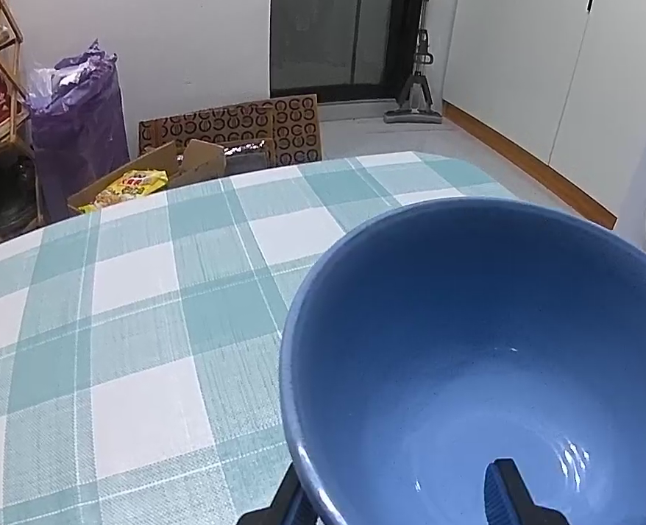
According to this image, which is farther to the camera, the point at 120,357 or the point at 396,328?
the point at 120,357

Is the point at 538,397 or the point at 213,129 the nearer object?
the point at 538,397

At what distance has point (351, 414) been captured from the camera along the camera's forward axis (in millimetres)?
148

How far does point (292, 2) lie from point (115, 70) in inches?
39.29

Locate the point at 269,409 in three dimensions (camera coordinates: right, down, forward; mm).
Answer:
(-33, 84, 256)

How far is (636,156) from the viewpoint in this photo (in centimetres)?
107.8

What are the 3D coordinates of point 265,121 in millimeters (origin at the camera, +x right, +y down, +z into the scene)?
(-164, -388, 1194)

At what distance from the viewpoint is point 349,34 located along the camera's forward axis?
5.929 feet

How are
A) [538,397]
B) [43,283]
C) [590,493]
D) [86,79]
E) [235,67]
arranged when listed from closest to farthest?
[590,493], [538,397], [43,283], [86,79], [235,67]

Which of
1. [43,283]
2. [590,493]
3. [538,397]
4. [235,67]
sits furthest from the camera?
[235,67]

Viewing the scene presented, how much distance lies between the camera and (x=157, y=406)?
10.16 inches

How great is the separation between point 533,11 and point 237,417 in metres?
1.702

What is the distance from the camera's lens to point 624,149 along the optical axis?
3.678 ft

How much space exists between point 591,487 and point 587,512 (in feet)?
0.039

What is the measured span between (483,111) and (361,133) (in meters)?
0.526

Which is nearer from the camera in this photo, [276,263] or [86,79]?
[276,263]

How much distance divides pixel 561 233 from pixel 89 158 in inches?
36.29

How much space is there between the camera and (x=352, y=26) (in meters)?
1.788

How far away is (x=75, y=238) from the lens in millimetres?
424

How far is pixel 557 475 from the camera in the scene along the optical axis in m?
0.157

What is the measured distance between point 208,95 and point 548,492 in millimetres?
1221

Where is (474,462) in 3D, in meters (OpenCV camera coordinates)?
(0.061, 0.081, 0.165)

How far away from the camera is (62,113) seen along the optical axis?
2.386ft
